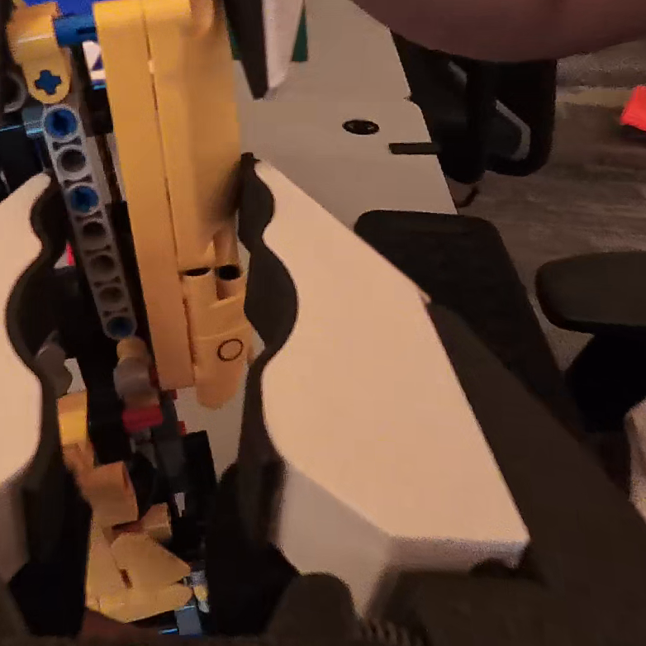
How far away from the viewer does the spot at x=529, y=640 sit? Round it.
0.07 meters
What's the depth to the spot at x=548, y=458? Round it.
0.08 meters
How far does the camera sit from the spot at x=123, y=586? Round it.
0.17 meters
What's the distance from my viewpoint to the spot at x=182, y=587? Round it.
0.17 meters
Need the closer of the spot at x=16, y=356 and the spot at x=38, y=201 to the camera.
the spot at x=16, y=356
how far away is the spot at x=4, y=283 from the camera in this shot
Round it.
0.09 meters
